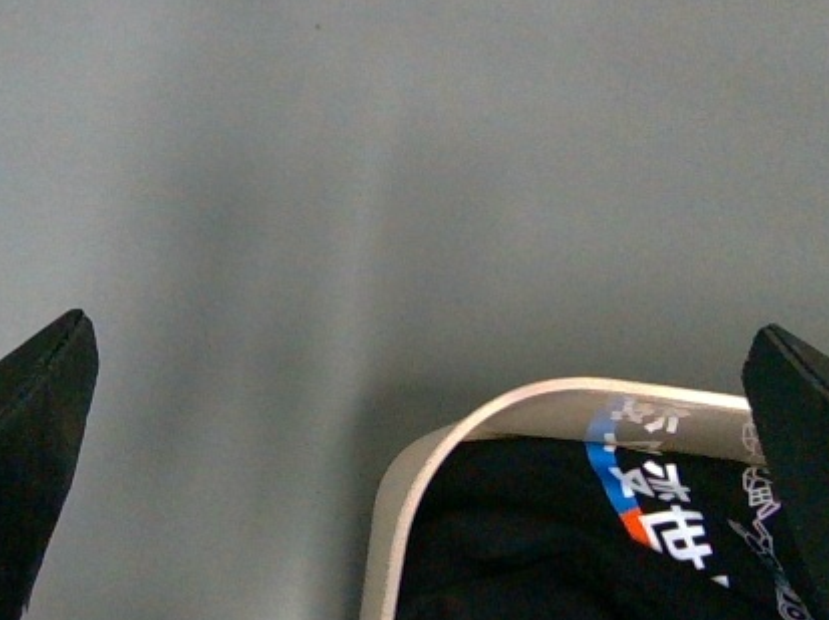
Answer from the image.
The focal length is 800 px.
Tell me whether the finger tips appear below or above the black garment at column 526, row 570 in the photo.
Above

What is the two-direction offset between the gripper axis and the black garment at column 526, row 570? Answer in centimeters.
Right: 6.8 cm, down: 23.7 cm

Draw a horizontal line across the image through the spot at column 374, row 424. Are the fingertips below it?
No

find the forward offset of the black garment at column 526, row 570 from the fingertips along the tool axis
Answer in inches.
5.2 in

